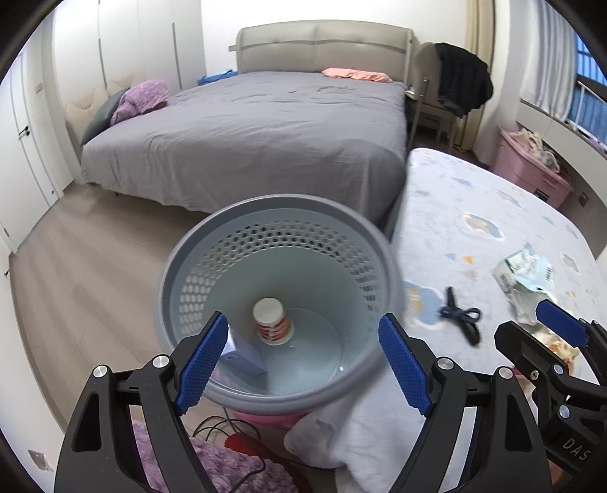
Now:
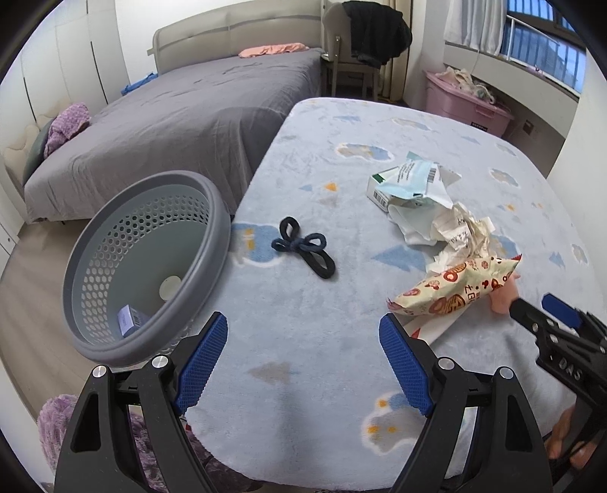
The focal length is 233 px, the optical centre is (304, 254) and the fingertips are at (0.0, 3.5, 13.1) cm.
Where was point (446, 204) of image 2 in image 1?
[553, 299]
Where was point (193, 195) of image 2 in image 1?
[342, 232]
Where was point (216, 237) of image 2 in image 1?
[398, 296]
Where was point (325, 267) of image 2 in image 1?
[473, 335]
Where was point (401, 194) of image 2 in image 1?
[528, 285]
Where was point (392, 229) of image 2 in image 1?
[509, 308]
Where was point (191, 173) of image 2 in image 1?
[349, 210]
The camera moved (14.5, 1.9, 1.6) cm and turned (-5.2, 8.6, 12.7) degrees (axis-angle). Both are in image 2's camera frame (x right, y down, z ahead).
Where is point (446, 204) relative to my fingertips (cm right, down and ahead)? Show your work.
In image 1: (553, 299)
Lens distortion: too large to triangulate
Depth ≈ 17.1 cm
Right of the camera ≈ 12.3 cm
Down from the camera ≈ -4.3 cm
Offset = (right, down, depth) − fingertips = (12.3, -4.3, 17.1) − (0.0, 3.5, 13.1) = (12.3, -7.8, 4.0) cm
Is that point where the fingertips would close? no
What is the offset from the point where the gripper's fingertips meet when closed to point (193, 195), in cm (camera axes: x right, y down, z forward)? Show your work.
In image 1: (342, 232)
Lens distortion: too large to triangulate
Depth ≈ 28.7 cm
Right of the camera ≈ -15.2 cm
Down from the camera ≈ -8.0 cm
Offset = (right, down, depth) − fingertips = (-15.2, -8.0, 28.7) − (0.0, 3.5, 13.1) = (-15.2, -11.5, 15.6) cm
Is that point where the fingertips would close? no
